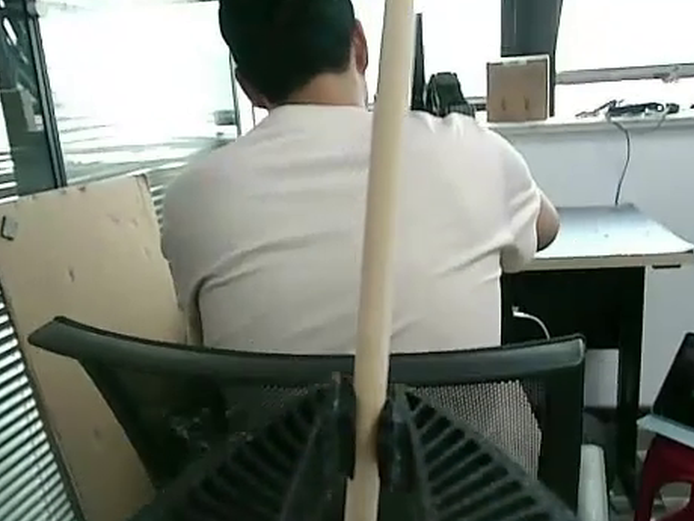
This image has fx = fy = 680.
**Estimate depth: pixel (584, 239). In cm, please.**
145.9 centimeters

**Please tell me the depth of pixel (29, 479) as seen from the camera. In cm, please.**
110.1 centimeters

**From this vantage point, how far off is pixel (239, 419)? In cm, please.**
58.6 centimeters

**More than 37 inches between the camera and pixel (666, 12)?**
Yes

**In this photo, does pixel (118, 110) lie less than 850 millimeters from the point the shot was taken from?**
No

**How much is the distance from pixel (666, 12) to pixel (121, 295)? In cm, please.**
158.0 centimeters

